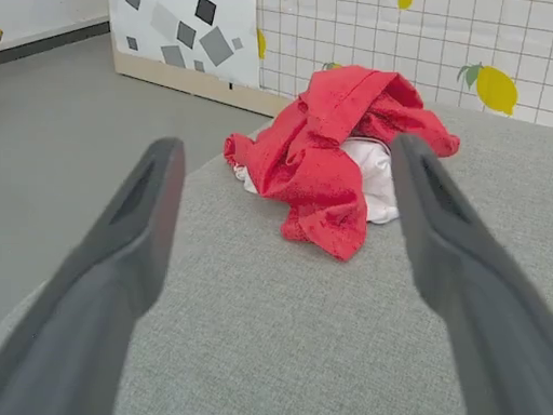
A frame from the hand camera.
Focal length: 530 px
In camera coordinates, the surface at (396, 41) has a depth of 108.8 centimeters.
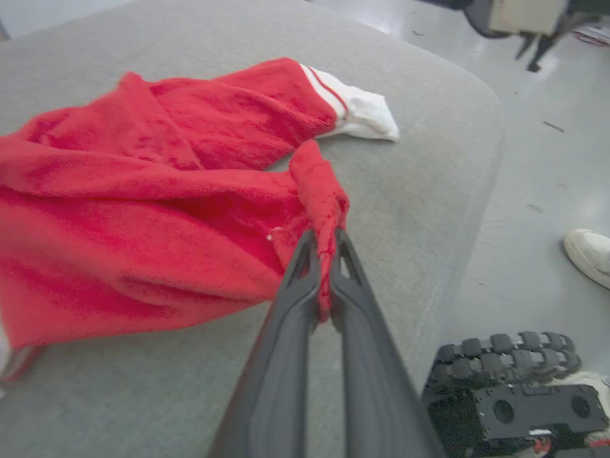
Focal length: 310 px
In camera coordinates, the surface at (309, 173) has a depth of 15.3 centimeters.
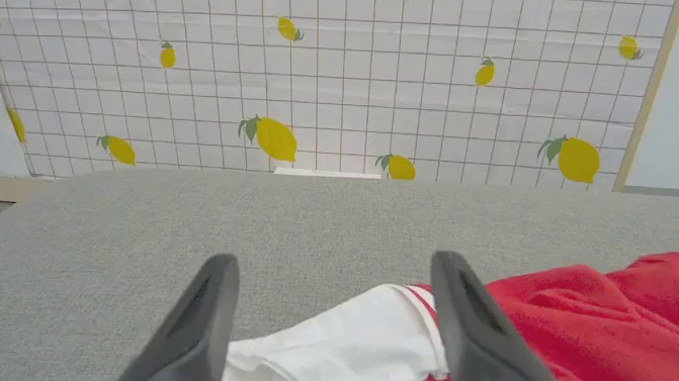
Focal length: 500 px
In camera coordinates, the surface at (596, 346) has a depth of 22.0 centimeters.
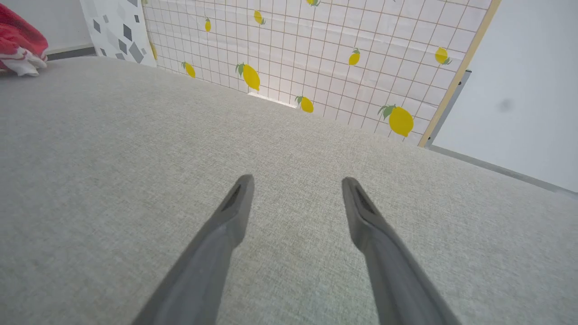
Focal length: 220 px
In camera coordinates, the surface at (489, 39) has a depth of 65.5 centimeters.
